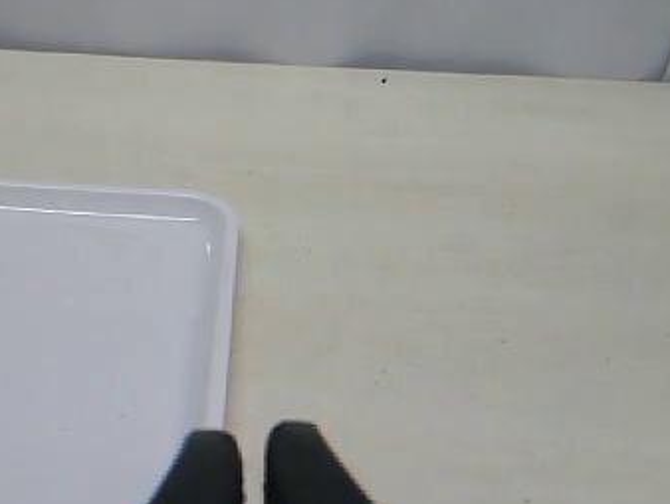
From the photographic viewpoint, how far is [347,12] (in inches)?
26.12

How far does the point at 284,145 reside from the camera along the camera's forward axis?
1.889 ft

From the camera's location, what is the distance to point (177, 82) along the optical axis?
2.083ft

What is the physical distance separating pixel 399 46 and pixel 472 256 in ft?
0.758

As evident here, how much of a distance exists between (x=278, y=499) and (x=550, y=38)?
0.622 m

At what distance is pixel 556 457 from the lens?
0.387 meters

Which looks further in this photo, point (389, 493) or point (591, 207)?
point (591, 207)

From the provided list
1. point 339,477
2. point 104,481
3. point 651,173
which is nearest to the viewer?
point 339,477

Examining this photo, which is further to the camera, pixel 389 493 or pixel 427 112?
pixel 427 112

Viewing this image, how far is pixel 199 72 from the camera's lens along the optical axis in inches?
25.70

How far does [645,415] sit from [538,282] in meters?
0.091

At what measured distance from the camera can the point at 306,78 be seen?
0.658 m

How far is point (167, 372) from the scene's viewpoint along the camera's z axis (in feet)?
1.309

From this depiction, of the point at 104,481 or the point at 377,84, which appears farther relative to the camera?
the point at 377,84

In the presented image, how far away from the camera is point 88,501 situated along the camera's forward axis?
339 millimetres

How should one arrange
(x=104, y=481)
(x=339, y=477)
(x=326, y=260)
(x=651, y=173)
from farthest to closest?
(x=651, y=173) → (x=326, y=260) → (x=104, y=481) → (x=339, y=477)

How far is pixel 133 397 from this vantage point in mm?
385

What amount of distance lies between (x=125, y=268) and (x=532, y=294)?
0.192 metres

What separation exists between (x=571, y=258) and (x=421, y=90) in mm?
198

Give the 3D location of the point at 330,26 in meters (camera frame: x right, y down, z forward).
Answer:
(-0.004, -0.152, 0.669)

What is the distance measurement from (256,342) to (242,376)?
0.023m

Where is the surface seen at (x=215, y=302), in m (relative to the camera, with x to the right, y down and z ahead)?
(-0.053, 0.023, 0.431)

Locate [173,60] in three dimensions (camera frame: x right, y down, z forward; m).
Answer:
(-0.111, -0.132, 0.665)
